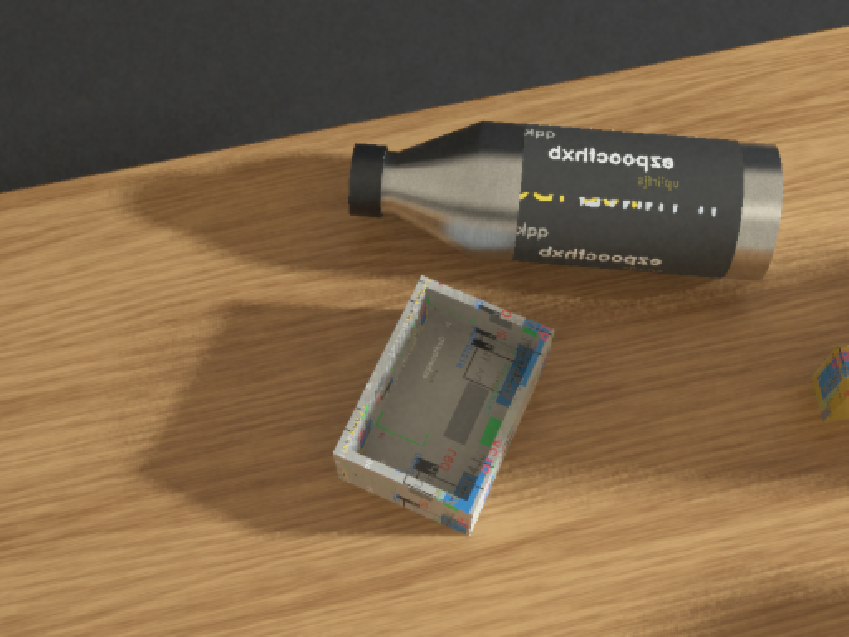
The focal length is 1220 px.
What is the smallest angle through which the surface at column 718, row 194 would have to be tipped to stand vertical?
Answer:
approx. 72°
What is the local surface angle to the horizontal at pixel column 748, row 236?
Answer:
approx. 49°
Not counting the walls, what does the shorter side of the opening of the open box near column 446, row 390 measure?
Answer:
approx. 5 centimetres
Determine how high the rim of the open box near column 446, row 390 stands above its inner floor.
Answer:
approx. 3 centimetres
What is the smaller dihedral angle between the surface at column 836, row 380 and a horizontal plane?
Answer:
approx. 89°
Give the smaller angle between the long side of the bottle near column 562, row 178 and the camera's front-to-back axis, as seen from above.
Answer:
approx. 85°
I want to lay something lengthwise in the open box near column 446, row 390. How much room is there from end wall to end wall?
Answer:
approx. 7 centimetres
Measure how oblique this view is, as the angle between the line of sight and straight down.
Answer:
approx. 23°
